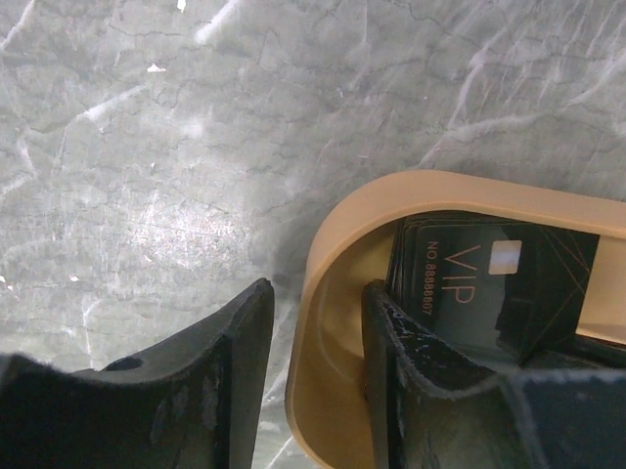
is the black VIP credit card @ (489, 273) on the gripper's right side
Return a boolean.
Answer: true
